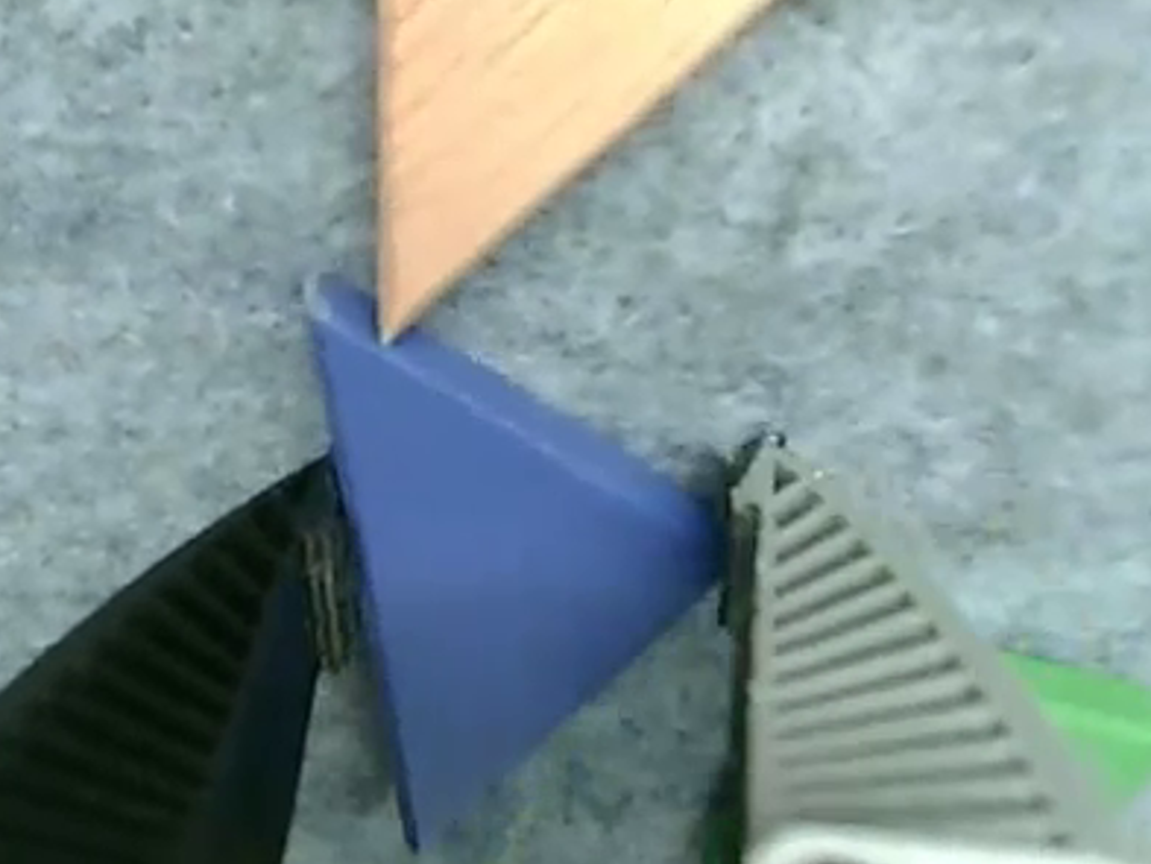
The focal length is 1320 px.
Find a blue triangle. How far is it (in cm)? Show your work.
Pixel: (531, 555)
Opposite edges: (362, 566), (696, 503)
Span in pixels = sqrt((696 - 362)^2 + (566 - 503)^2) = 340 px
Actual span: about 3.0 cm
Depth = focal length * actual span / span in pixels = 1320 * 3.0 / 340 = 11.6 cm
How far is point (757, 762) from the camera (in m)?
0.09
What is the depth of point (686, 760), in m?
0.14
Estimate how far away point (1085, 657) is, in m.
0.13
